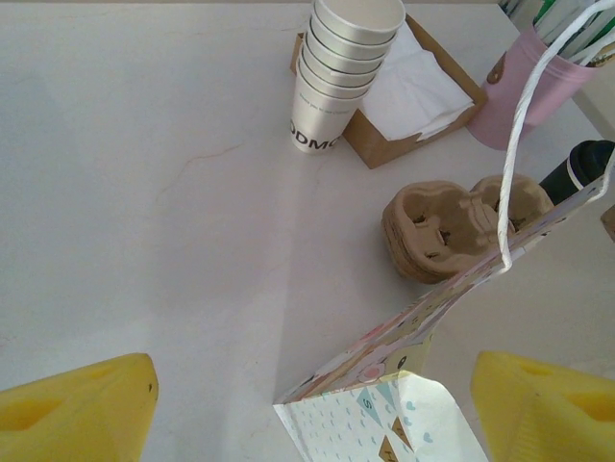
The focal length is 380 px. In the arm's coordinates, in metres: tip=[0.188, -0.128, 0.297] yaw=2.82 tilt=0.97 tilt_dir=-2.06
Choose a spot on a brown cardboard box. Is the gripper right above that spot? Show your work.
Brown cardboard box: at (377, 151)
Where the gripper would land: (238, 418)
Offset right in the picture ≈ 0.146 m
Offset up in the picture ≈ 0.305 m
Picture right, in the arm's axes = (cos(yaw), sin(yaw)) = (cos(2.82), sin(2.82)) = (-0.949, 0.316)
Picture up, in the arm's axes = (-sin(yaw), cos(yaw)) = (-0.316, -0.949)
Move = offset right × picture right + offset up × picture up = 0.146 × (-0.949, 0.316) + 0.305 × (-0.316, -0.949) = (-0.235, -0.243) m
Target = tip + move = (0.188, -0.128) + (-0.235, -0.243) = (-0.047, -0.371) m
Length of the move = √((-0.235)² + (-0.243)²) = 0.338 m
Lined up (within 0.02 m)? 0.338 ≥ 0.02, so no
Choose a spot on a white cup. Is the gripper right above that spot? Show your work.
White cup: at (366, 21)
Where the gripper would land: (238, 418)
Offset right in the picture ≈ 0.073 m
Offset up in the picture ≈ 0.308 m
Picture right, in the arm's axes = (cos(yaw), sin(yaw)) = (cos(2.82), sin(2.82)) = (-0.949, 0.316)
Picture up, in the arm's axes = (-sin(yaw), cos(yaw)) = (-0.316, -0.949)
Move = offset right × picture right + offset up × picture up = 0.073 × (-0.949, 0.316) + 0.308 × (-0.316, -0.949) = (-0.167, -0.269) m
Target = tip + move = (0.188, -0.128) + (-0.167, -0.269) = (0.021, -0.397) m
Length of the move = √((-0.167)² + (-0.269)²) = 0.317 m
Lined up (within 0.02 m)? 0.317 ≥ 0.02, so no
